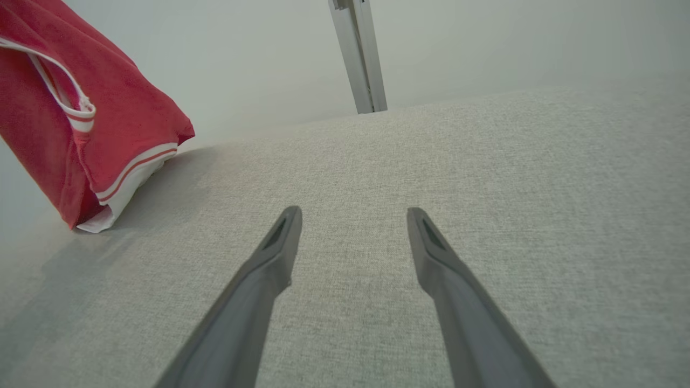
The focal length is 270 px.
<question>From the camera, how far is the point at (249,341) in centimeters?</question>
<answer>6.2 cm</answer>
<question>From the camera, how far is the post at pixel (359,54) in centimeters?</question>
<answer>58.1 cm</answer>
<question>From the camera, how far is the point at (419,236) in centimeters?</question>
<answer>9.1 cm</answer>
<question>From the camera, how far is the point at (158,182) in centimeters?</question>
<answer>35.1 cm</answer>
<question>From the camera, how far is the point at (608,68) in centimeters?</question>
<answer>49.0 cm</answer>
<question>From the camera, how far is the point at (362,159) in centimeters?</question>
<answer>25.3 cm</answer>
